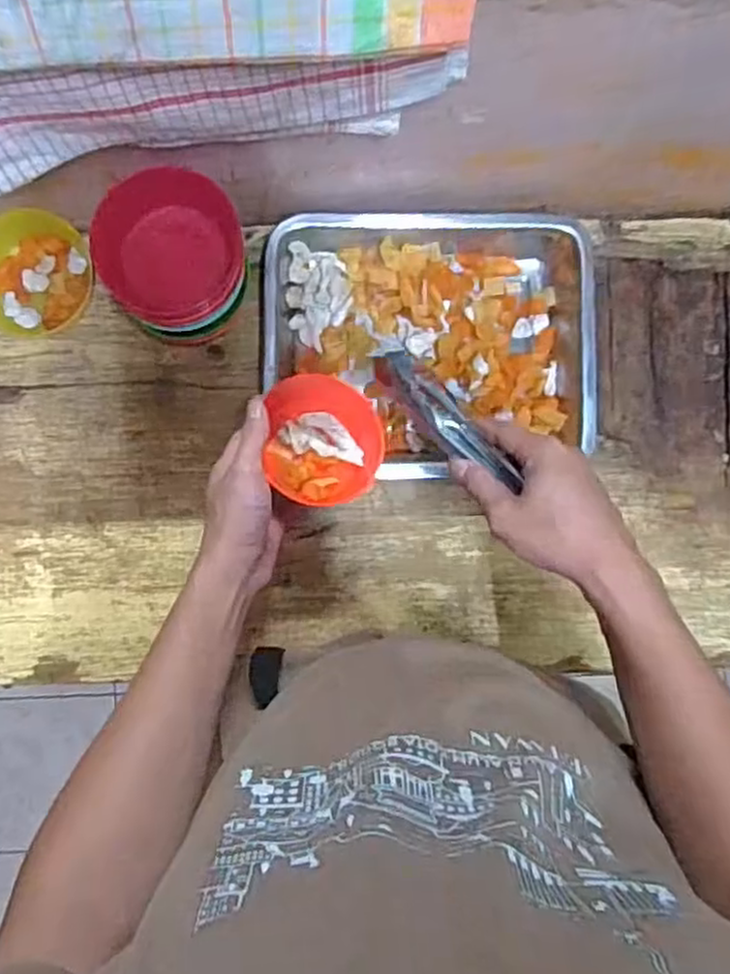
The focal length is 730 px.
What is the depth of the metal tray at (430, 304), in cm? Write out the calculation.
Edge pixels: (259, 345), (598, 345)
Real span ≈ 32.4 cm
Apparent span = 598 - 259 = 339 px
Distance from the camera = focal length × real span / apparent span = 730 × 32.4 / 339 = 69.8 cm
